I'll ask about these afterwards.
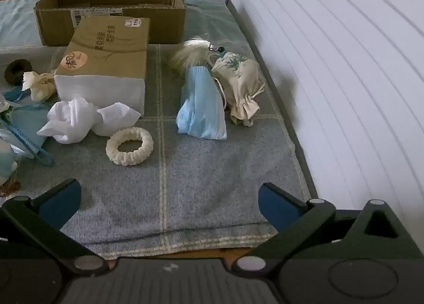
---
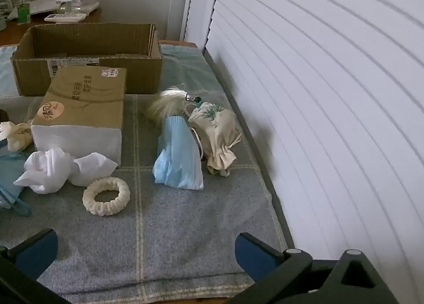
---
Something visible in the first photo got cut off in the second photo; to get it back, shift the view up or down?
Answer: down
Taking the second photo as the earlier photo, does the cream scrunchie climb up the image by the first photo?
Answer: yes
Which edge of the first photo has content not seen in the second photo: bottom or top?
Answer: bottom
